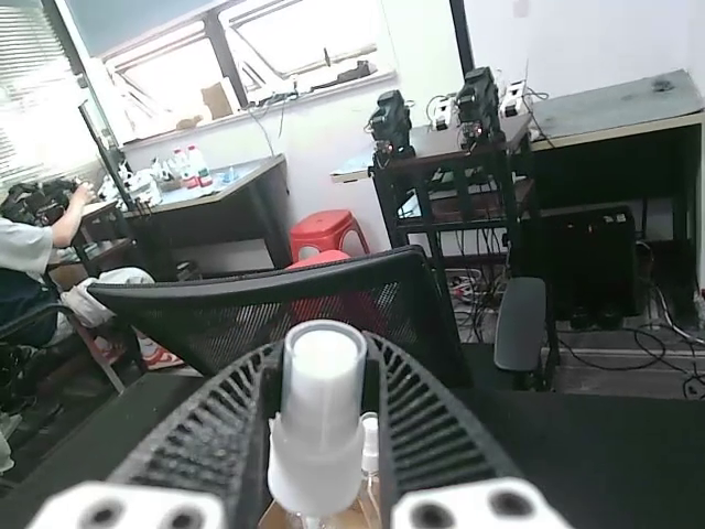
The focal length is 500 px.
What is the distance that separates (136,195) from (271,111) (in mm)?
699

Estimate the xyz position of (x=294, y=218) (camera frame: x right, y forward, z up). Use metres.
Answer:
(-0.239, 2.317, 0.187)

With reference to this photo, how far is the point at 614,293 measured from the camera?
1416mm

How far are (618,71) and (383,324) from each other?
51.32 inches

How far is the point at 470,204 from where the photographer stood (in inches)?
46.91

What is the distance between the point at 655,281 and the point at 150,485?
1.702m

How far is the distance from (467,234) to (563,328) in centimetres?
39.5

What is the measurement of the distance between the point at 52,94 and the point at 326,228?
1.622m

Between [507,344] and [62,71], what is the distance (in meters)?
2.631

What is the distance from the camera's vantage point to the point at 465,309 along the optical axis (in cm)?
163.5

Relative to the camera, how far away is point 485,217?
3.850ft

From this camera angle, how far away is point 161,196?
7.234 feet

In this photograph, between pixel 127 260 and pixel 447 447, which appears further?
pixel 127 260

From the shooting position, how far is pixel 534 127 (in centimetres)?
133.3

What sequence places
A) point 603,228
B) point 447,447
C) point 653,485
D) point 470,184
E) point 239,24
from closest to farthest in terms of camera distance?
point 447,447 → point 653,485 → point 470,184 → point 603,228 → point 239,24

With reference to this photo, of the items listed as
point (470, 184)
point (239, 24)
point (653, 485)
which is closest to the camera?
point (653, 485)

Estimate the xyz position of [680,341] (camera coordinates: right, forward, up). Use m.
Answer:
(0.866, 1.297, -0.213)

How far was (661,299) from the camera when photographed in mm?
1454

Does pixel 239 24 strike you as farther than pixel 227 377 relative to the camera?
Yes

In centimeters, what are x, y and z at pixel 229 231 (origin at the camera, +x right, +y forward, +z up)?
(-51.5, 221.1, 12.0)

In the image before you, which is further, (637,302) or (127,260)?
(127,260)

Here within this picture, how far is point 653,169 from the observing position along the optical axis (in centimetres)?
138.5

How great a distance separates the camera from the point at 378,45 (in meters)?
1.780
